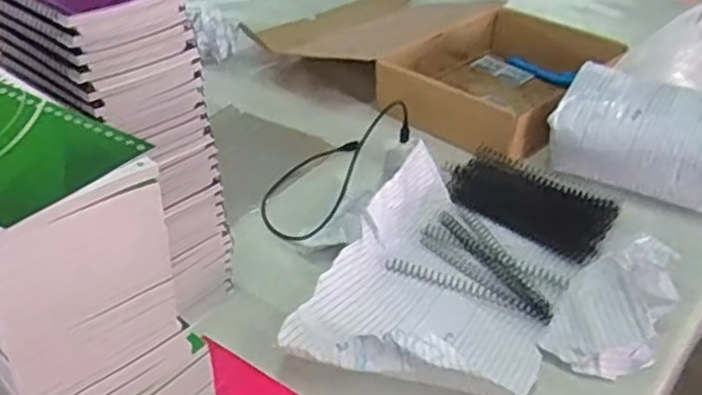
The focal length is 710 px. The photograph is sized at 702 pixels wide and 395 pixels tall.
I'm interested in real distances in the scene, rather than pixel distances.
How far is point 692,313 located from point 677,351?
0.04 m

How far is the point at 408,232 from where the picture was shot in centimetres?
69.4

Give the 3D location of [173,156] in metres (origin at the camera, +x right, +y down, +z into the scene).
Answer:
(-0.132, -0.030, 0.523)

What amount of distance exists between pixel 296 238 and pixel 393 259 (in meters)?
0.10

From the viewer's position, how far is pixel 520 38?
1.07 m

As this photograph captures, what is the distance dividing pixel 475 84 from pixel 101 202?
0.74m

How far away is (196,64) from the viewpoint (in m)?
0.49

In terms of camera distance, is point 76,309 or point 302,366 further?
point 302,366

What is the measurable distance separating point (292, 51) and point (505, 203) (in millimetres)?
429

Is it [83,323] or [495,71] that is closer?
[83,323]

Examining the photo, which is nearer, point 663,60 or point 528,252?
point 528,252

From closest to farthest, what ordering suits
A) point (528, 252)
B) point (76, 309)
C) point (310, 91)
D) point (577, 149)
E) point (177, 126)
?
point (76, 309) → point (177, 126) → point (528, 252) → point (577, 149) → point (310, 91)

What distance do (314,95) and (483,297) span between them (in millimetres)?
420

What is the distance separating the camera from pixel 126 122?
18.85 inches

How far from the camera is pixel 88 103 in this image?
0.45m

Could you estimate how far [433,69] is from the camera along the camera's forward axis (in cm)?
94.7

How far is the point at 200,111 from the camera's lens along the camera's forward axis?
20.26 inches

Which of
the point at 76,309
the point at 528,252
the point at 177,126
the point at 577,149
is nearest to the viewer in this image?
the point at 76,309

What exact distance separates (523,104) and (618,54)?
14.4 cm

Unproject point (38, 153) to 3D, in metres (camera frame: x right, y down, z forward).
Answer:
(-0.133, -0.019, 0.297)

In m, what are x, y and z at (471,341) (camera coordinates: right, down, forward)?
(0.101, 0.122, 0.596)

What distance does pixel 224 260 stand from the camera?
24.17 inches

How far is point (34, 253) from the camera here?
27.0cm
